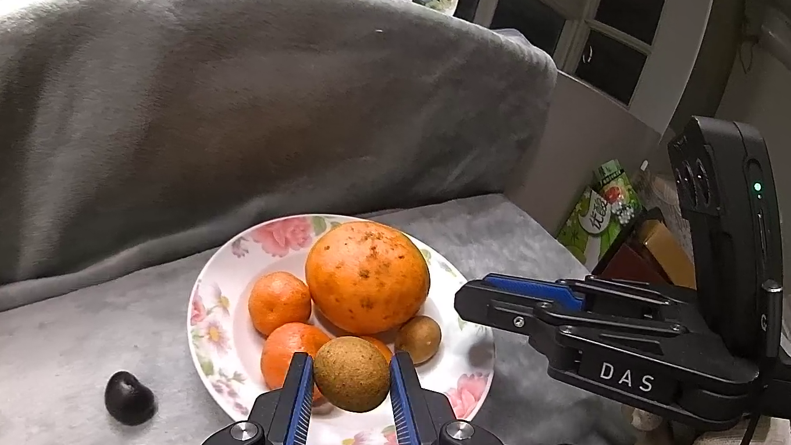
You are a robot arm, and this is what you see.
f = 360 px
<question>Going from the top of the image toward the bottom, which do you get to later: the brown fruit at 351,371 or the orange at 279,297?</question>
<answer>The brown fruit</answer>
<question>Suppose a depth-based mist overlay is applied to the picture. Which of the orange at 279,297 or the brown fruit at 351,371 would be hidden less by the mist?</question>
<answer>The brown fruit</answer>
